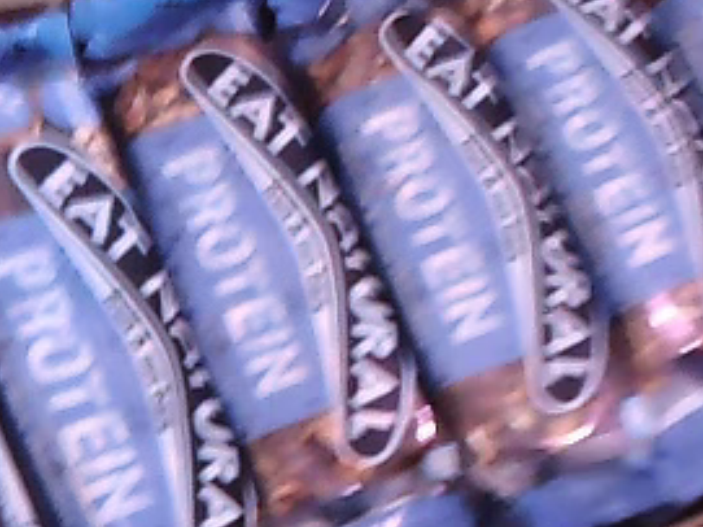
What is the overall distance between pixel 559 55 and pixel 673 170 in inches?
1.40

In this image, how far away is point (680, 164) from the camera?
257mm

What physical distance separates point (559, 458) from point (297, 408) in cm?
5.4

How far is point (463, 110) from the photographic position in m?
0.255

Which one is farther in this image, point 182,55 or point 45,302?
point 182,55

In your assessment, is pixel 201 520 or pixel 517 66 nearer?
pixel 201 520

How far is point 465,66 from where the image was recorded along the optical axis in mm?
259

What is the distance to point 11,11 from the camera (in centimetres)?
24.4

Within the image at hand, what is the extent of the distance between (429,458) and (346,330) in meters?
0.031

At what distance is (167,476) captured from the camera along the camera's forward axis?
0.218 metres

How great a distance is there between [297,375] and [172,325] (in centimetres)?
2.6

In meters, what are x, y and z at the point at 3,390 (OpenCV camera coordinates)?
(-0.063, 0.023, 0.217)

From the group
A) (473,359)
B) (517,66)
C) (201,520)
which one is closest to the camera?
(201,520)

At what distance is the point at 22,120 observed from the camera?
0.234 m

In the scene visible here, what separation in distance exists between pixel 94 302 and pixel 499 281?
8.1 centimetres

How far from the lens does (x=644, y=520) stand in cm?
24.0

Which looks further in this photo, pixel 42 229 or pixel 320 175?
pixel 320 175

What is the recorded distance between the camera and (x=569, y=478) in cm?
23.4

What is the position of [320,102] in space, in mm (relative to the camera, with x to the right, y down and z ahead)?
(-7, -34, 260)

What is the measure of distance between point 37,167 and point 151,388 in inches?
1.86

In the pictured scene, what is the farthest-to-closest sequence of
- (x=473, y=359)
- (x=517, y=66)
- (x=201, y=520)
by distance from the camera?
1. (x=517, y=66)
2. (x=473, y=359)
3. (x=201, y=520)

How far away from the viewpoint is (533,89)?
261 millimetres

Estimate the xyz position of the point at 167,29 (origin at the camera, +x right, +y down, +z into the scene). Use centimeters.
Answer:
(-3.8, -4.8, 25.7)
